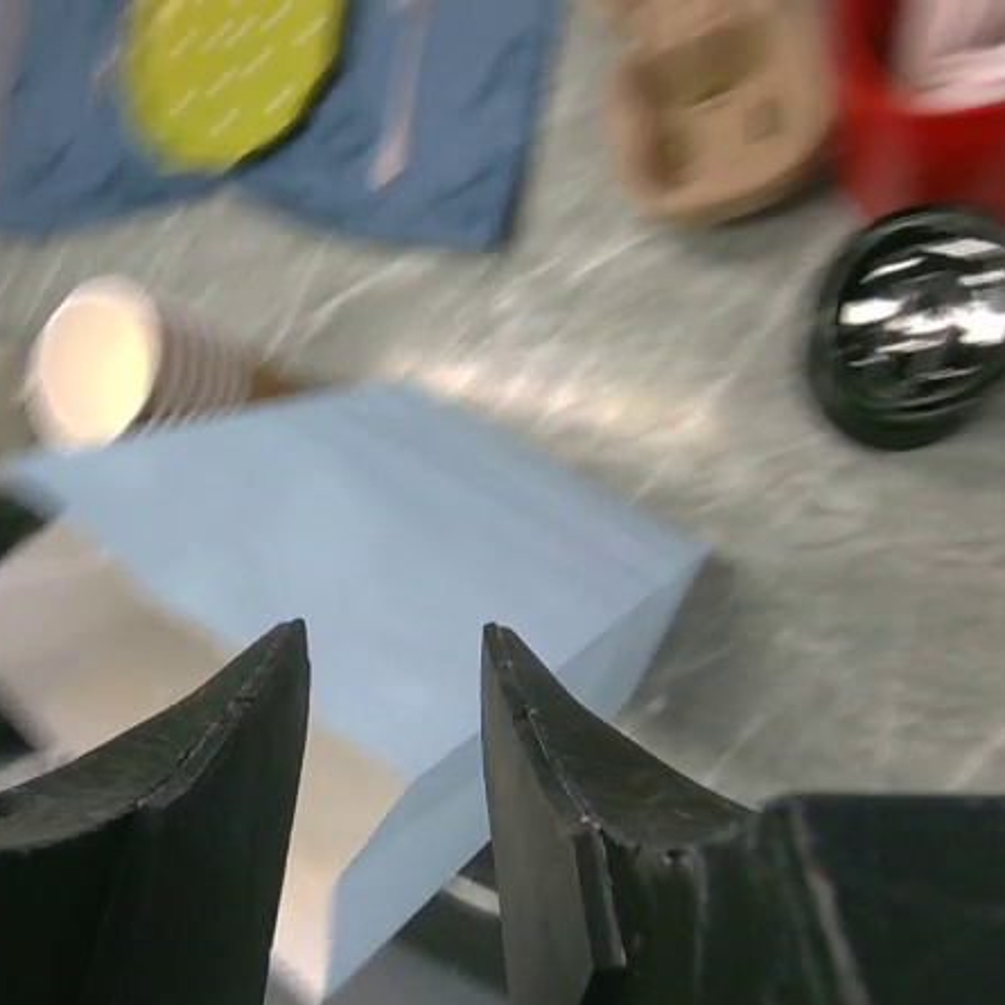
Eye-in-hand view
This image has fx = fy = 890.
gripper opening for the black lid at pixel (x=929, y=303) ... 0.102 m
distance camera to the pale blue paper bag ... 0.391 m
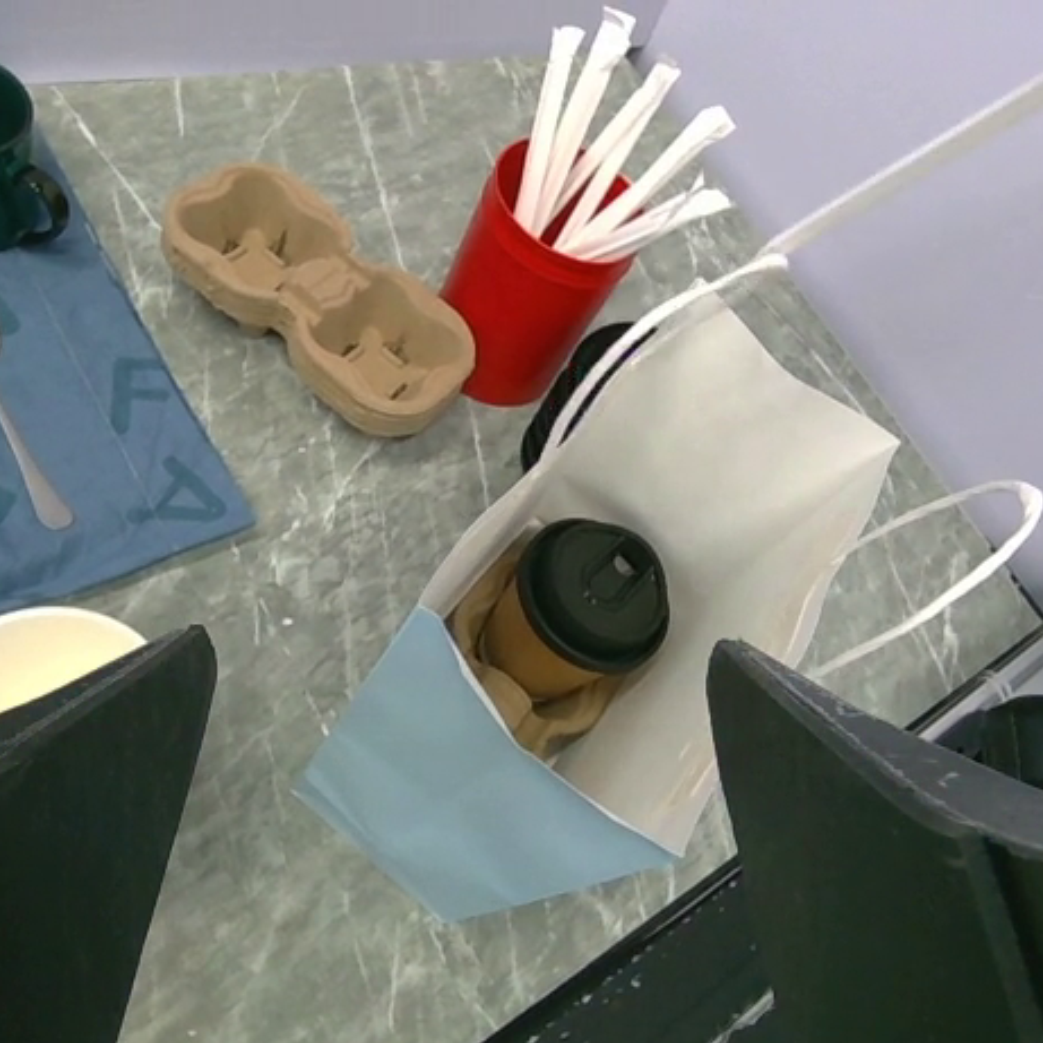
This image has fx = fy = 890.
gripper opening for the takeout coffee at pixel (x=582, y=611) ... 0.083 m
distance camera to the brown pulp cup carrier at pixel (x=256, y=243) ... 0.610 m
